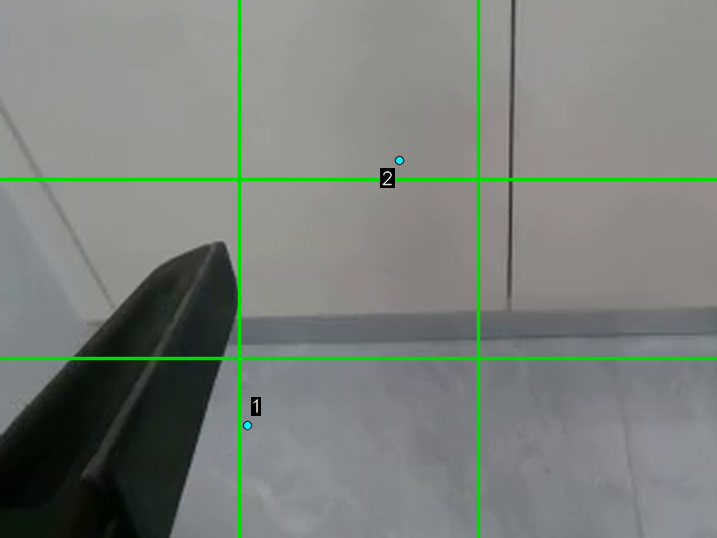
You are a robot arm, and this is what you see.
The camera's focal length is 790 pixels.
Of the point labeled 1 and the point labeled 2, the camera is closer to the point labeled 2.
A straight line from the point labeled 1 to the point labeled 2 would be 16.1 inches long.
